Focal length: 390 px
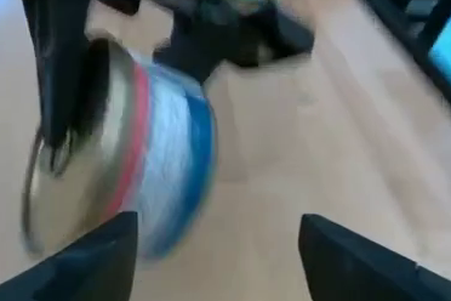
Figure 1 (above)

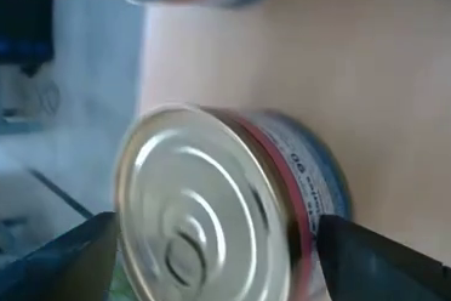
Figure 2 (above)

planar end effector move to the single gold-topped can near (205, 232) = 0.3 cm left, then 0.8 cm down
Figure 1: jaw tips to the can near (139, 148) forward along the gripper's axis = 3.1 cm
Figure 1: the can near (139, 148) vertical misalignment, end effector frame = 1.4 cm up
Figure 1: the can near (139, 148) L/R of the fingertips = Left
